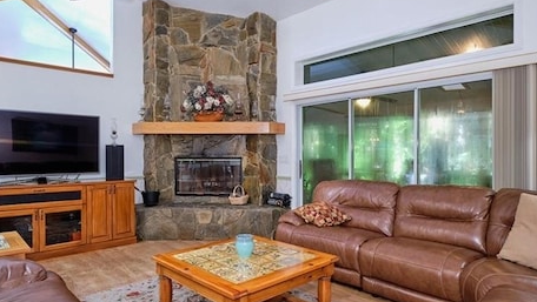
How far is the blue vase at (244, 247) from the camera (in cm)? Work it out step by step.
Edge pixels: (244, 233), (244, 258)
Physical size ≈ 17.2 cm
Size in the image = 258 − 233 = 25 px
Focal length ≈ 350 px
Distance from the camera = focal length × physical size ÷ size in the image = 350 × 17.2 ÷ 25 = 240.8 cm
